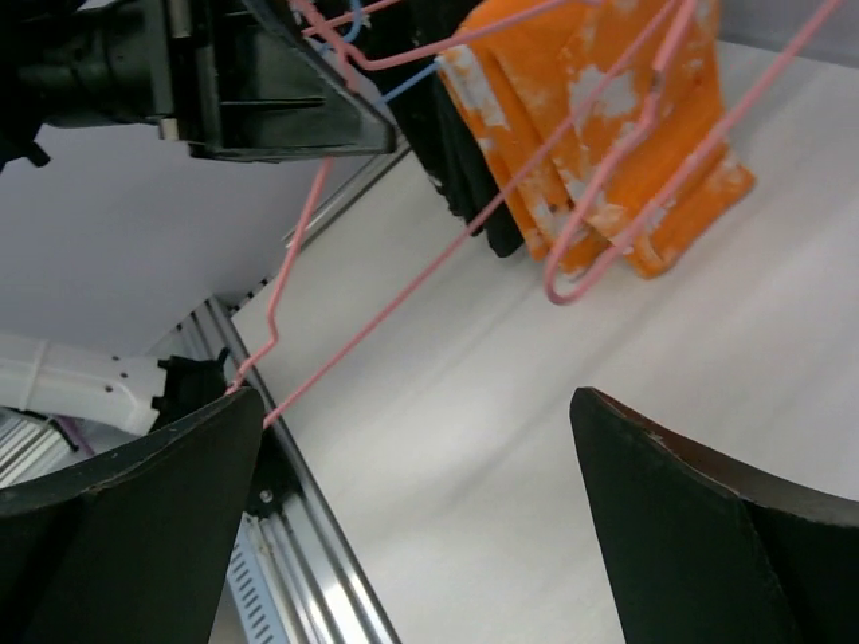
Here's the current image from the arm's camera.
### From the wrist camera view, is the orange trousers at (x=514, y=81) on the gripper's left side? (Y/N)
N

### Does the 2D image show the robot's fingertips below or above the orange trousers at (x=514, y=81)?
below

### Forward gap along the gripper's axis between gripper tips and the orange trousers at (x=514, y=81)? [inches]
about 11.3 inches

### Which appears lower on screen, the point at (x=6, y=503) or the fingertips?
the point at (x=6, y=503)

